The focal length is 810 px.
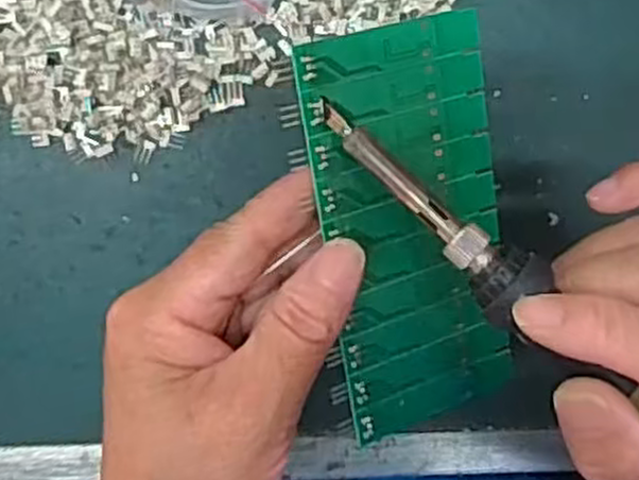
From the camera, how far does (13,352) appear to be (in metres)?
0.37

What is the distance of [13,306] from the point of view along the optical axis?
14.62 inches

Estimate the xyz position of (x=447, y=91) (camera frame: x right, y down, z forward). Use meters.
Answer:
(0.041, -0.048, 0.255)

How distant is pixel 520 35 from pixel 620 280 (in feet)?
0.56

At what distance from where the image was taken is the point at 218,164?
1.210 feet

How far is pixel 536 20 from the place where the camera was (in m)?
0.36

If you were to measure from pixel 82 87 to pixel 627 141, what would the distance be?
0.25 meters

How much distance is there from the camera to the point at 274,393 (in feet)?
0.79

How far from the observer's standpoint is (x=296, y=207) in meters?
0.25

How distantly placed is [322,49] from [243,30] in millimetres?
131

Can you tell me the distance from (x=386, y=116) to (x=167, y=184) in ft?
0.49

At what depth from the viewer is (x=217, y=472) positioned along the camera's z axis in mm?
238

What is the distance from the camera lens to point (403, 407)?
0.29 metres

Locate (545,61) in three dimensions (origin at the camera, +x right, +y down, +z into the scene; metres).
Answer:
(0.105, -0.083, 0.364)

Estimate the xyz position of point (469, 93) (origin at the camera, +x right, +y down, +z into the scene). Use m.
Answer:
(0.049, -0.047, 0.257)

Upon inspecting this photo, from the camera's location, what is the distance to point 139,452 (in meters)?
0.25

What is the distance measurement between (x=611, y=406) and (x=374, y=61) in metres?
0.12
